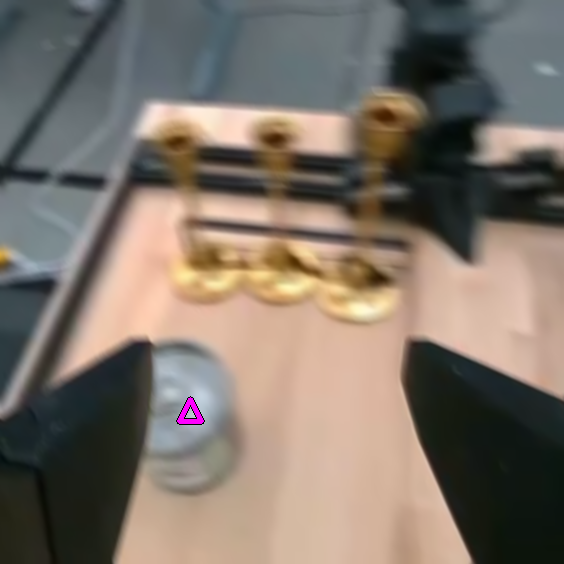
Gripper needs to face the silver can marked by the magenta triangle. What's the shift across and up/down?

left by 0.038m; down by 0.131m

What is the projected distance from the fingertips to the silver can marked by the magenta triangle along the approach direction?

roughly 0.177m

